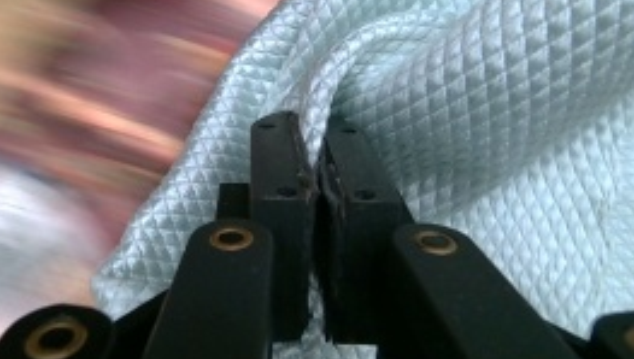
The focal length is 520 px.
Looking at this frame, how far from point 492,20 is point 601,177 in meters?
0.046

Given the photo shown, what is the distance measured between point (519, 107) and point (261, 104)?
0.048m

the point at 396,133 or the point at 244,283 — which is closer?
the point at 244,283

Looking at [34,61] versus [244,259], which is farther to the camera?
[34,61]

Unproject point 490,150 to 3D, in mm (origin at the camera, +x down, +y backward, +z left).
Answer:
(-6, -100, -32)

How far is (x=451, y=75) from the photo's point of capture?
0.093 metres

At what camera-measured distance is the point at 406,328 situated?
0.228ft

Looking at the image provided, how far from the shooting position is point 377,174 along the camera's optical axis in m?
0.083

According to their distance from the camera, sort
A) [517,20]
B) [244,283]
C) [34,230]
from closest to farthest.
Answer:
[244,283], [517,20], [34,230]

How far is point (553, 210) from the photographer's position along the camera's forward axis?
110mm

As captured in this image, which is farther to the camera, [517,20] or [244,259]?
[517,20]

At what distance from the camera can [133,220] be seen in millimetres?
102

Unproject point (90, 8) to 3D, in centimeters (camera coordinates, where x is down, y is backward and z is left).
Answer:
(-4.2, -12.1, 5.6)

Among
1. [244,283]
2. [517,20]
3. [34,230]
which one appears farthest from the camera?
[34,230]

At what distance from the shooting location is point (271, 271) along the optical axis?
6.5cm

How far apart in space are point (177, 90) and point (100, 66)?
1.9cm

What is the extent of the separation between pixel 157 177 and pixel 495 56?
0.237ft

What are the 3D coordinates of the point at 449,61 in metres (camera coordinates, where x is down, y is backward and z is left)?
(-0.021, -0.093, -0.023)

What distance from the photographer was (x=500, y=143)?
9.9cm

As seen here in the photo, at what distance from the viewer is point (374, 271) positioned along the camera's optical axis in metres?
0.078

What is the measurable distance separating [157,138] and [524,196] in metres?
0.079

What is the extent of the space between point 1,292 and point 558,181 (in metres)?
0.117

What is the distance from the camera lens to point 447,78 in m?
0.094
